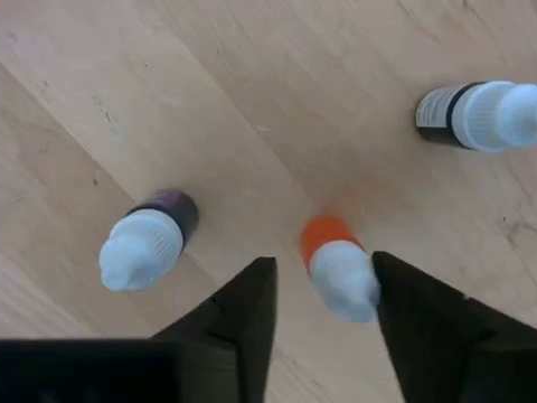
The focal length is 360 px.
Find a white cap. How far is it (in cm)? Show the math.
Position in the image: (140, 251)
Edges: (102, 279), (173, 221)
Span in the image = √((173 − 102)² + (279 − 221)²) = 92 px
Physical span ≈ 2.3 cm
Distance from the camera = focal length × physical span / span in the image = 360 × 2.3 / 92 = 9.0 cm
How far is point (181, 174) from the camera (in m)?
0.125
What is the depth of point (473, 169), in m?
0.132
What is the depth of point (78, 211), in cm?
12.6
